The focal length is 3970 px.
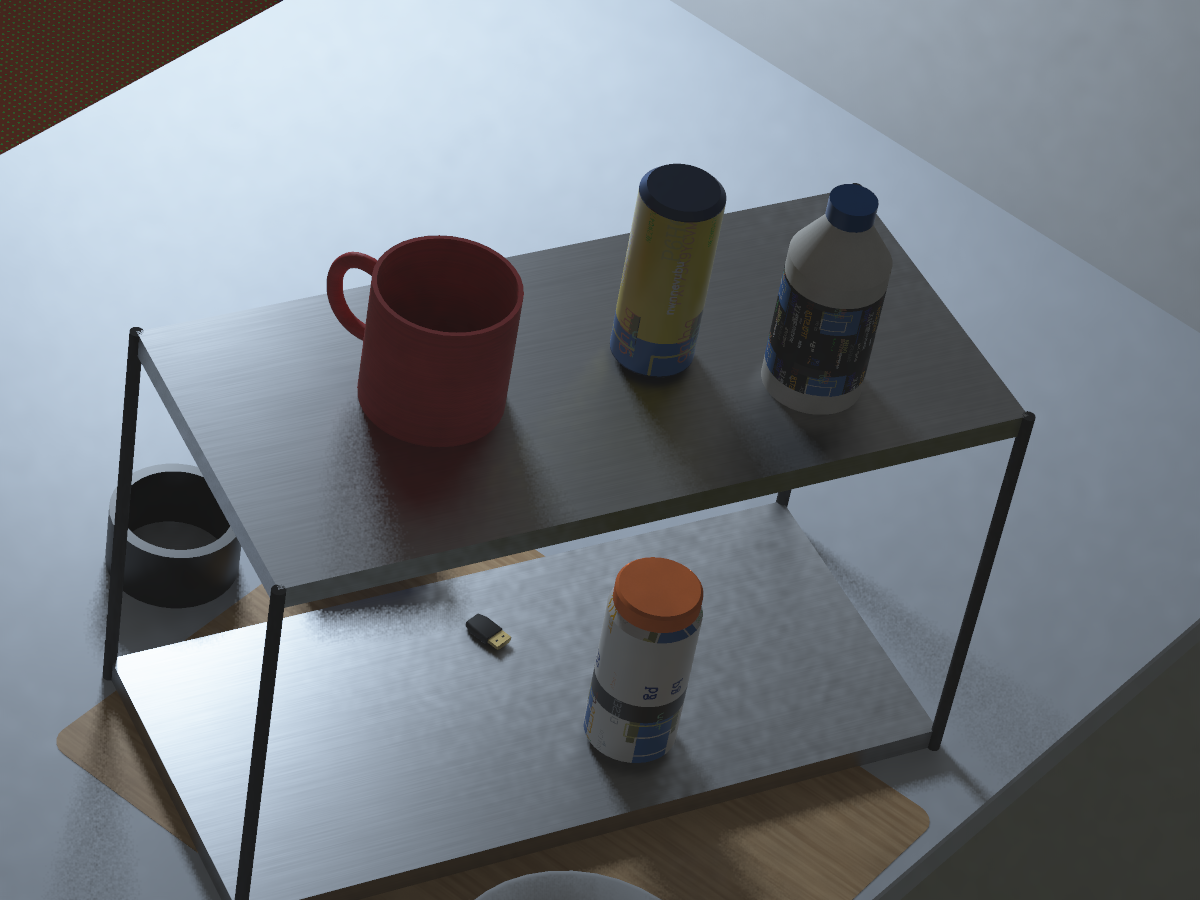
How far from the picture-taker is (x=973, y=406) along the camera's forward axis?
2.47m

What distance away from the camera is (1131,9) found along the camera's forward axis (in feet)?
9.62

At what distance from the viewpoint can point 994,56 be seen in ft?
9.99

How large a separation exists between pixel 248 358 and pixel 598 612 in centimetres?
39.8

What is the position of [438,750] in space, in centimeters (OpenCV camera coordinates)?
(-10.5, 19.6, 258.9)

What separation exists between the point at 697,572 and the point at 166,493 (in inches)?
14.55

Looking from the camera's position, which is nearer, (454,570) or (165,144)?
(454,570)

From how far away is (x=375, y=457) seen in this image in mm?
2361

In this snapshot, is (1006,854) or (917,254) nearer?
(917,254)

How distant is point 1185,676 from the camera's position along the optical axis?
321.9cm

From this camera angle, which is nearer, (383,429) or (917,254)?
(383,429)

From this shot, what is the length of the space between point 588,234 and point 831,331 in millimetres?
647

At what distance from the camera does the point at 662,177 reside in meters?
2.38

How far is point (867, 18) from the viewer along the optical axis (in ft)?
10.22

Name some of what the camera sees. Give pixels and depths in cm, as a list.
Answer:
- mug (433, 337): 231.6 cm
- plug (487, 631): 266.4 cm

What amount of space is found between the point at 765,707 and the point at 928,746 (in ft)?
0.38

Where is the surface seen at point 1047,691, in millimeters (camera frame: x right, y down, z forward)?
(308, 166, 2730)

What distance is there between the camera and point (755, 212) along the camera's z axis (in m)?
2.58
